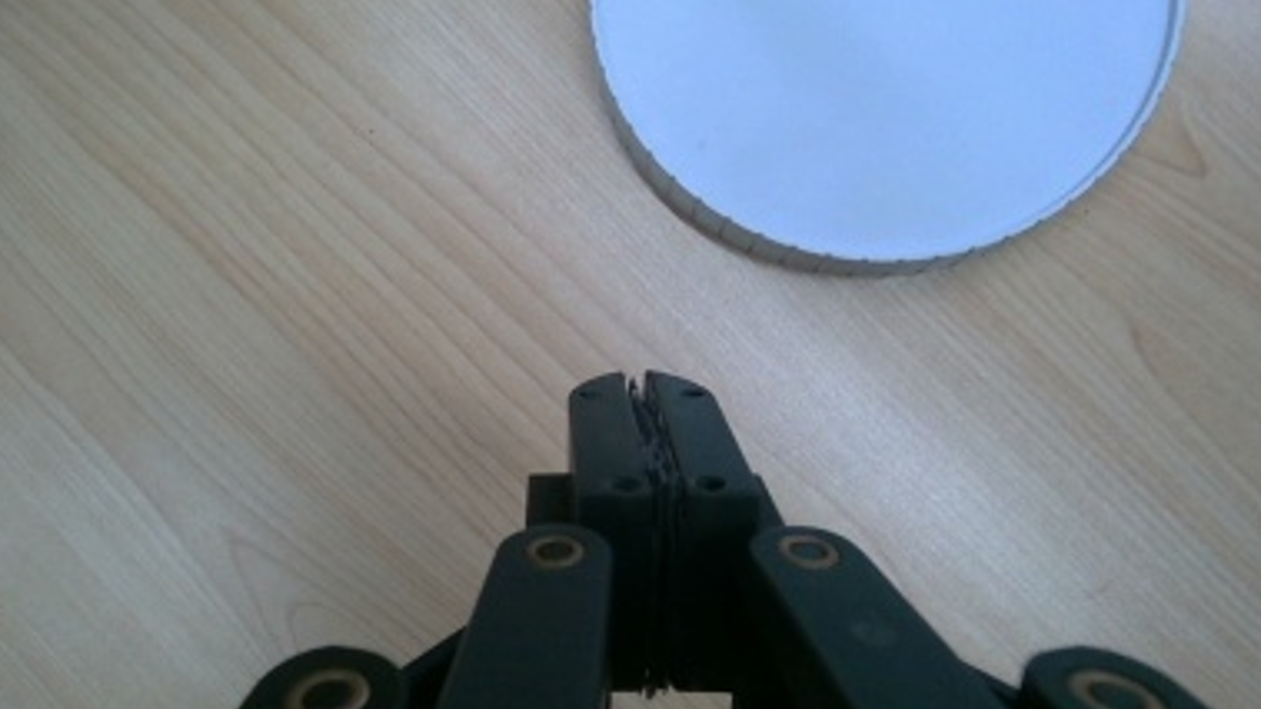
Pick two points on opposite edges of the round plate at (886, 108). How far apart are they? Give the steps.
Real span ~ 14.5 cm
Edges: (620, 133), (1139, 133)
Span in the image = 1139 - 620 = 519 px
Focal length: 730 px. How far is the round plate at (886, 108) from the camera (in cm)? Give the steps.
Depth = focal length * real span / span in the image = 730 * 14.5 / 519 = 20.4 cm
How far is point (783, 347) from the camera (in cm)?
21.7
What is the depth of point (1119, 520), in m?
0.206
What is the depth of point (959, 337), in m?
0.213
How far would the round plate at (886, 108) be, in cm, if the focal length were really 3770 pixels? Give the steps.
Depth = focal length * real span / span in the image = 3770 * 14.5 / 519 = 105.3 cm
